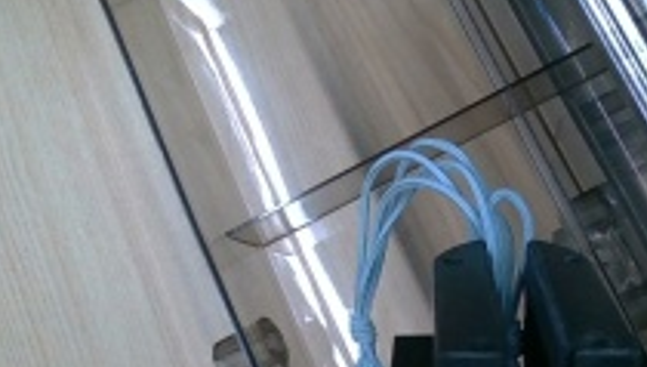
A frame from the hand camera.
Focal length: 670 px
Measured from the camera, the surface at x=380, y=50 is 9.3 inches away.
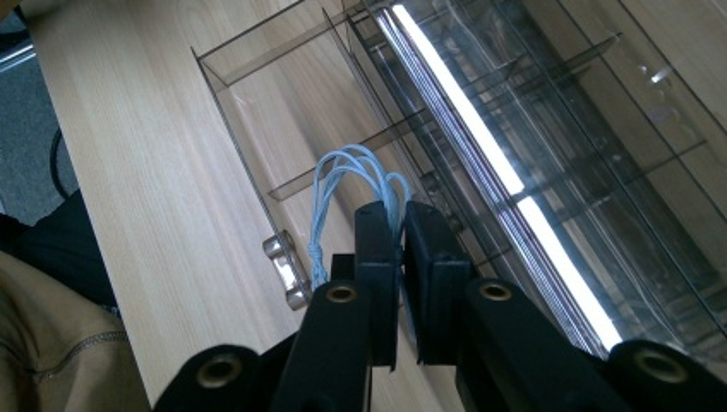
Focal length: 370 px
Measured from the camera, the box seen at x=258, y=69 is 11.1 inches away.
